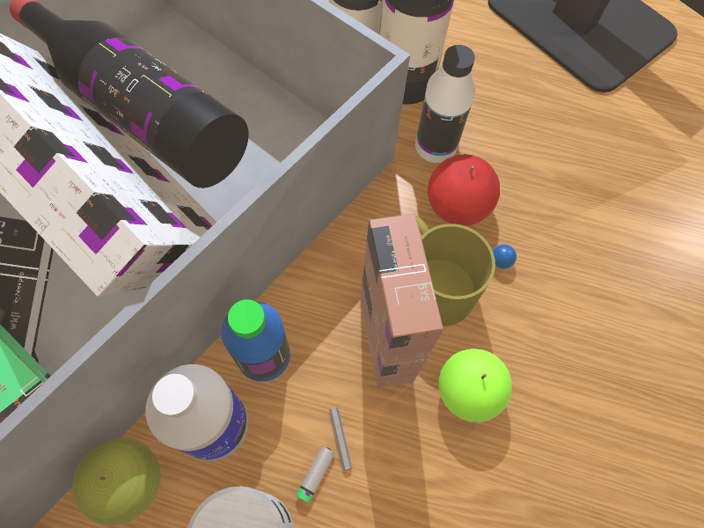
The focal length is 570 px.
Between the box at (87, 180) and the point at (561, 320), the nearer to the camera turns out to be the box at (87, 180).
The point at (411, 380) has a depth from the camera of 573 mm.
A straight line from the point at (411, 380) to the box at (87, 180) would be 344 mm long.
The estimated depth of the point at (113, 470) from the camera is 481 mm.
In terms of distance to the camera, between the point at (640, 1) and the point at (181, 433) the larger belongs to the point at (640, 1).
